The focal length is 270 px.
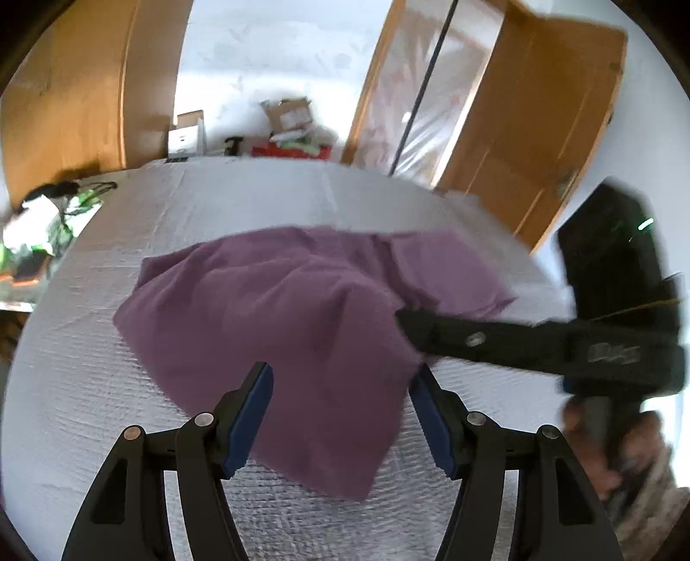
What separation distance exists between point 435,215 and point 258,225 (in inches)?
13.16

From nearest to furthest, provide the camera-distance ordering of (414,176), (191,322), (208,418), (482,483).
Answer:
(482,483) < (208,418) < (191,322) < (414,176)

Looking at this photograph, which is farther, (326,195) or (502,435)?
(326,195)

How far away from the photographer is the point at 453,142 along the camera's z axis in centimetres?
159.3

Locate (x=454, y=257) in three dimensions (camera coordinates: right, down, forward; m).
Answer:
(0.144, -0.051, 0.324)

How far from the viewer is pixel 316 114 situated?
1.119 m

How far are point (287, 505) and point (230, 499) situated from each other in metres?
0.036

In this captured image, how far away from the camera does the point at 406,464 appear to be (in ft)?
0.526

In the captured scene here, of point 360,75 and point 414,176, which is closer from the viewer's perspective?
point 360,75

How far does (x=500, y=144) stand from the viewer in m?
1.168

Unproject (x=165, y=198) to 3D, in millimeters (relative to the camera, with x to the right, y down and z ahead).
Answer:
(-261, -144, 307)

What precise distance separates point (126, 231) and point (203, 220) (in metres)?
0.108

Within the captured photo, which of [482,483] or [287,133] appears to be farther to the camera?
[287,133]

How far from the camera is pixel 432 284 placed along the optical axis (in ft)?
0.911

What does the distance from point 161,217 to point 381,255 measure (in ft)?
0.925

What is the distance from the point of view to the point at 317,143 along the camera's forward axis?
1044mm

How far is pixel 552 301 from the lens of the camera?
0.388 metres

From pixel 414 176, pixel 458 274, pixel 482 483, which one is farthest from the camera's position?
pixel 414 176

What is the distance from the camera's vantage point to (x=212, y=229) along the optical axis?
0.919ft

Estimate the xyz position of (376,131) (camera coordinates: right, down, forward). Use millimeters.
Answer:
(215, -1076, 1489)

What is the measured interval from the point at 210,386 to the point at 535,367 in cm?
17.6

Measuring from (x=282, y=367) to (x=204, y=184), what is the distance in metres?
0.349

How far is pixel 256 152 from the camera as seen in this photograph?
3.843 feet
